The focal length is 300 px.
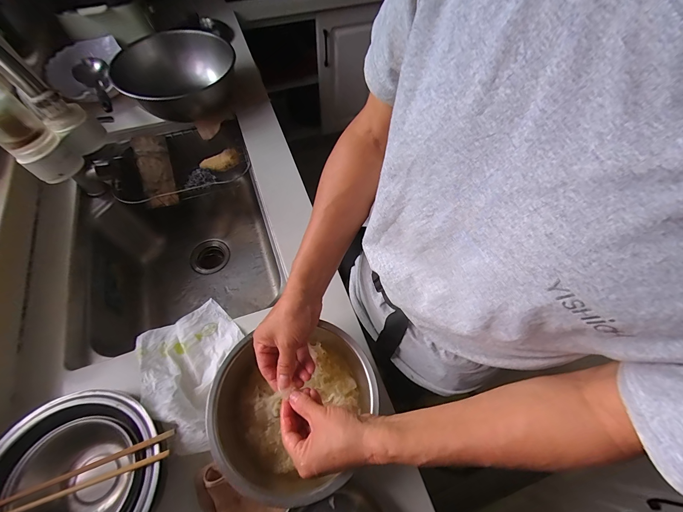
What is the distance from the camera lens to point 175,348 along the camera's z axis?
1.665 feet

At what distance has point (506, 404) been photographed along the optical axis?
0.304 meters

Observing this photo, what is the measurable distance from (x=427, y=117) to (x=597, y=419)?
0.294 meters

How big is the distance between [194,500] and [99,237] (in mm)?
579

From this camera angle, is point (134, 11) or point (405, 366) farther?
point (134, 11)

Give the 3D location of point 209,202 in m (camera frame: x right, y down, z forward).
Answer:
(-0.402, -0.162, 0.916)

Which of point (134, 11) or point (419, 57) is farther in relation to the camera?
point (134, 11)

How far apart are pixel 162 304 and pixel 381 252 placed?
2.228ft

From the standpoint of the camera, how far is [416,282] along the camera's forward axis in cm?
32.1

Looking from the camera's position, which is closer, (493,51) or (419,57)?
(493,51)

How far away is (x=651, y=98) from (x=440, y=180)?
4.74 inches

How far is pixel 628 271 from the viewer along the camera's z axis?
15.8 cm

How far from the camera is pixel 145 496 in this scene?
37.6 cm

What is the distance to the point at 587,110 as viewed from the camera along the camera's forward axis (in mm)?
148

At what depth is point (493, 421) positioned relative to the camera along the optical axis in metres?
0.292

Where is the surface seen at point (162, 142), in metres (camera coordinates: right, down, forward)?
(-0.485, -0.307, 0.814)

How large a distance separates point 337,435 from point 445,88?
1.102 feet

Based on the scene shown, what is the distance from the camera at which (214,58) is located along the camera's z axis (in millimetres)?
792

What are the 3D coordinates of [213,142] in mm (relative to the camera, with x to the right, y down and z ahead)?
(-376, -333, 881)

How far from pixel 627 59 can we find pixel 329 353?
1.488ft

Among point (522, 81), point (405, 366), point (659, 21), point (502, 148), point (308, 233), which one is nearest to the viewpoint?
point (659, 21)

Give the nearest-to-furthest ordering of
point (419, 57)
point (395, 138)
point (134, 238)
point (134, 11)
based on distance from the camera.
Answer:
point (419, 57) → point (395, 138) → point (134, 238) → point (134, 11)

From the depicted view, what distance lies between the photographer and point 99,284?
64.6cm
